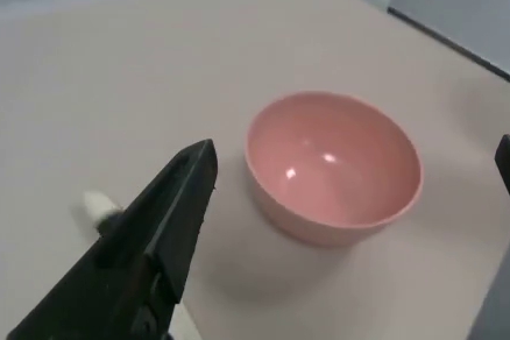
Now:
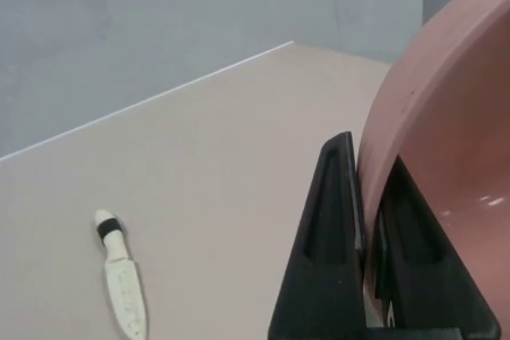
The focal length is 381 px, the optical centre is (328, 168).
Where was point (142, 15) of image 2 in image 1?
out of view
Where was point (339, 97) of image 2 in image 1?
[356, 50]
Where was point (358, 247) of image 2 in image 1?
on the gripper
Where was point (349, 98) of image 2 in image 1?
[368, 54]
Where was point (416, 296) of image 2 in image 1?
on the gripper
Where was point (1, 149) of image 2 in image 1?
out of view
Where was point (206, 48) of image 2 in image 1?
out of view
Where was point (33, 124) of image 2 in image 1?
out of view
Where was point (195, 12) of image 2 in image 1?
out of view
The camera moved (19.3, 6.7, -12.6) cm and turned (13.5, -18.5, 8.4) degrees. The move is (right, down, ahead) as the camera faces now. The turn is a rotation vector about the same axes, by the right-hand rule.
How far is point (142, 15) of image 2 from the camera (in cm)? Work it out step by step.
Match in image 1: out of view, so can't triangulate
Depth by eye: about 67.6 cm
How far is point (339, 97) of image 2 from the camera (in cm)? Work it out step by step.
Match in image 1: (356, 50)
Lens distortion: small
Without the rotation = (356, 50) rotated by (-13.5, 18.5, -8.4) degrees = (471, 127)
Parallax in x = 471 - 339 = 132 px
Pixels from centre = 471 - 328 = 143 px
Depth = (focal length * move right - pixels from centre * move ahead) / parallax = (381 * 19.3 - 143 * (-12.6)) / 132 = (7353.3 - (-1801.8)) / 132 = 9155.1 / 132 = 69.4 cm
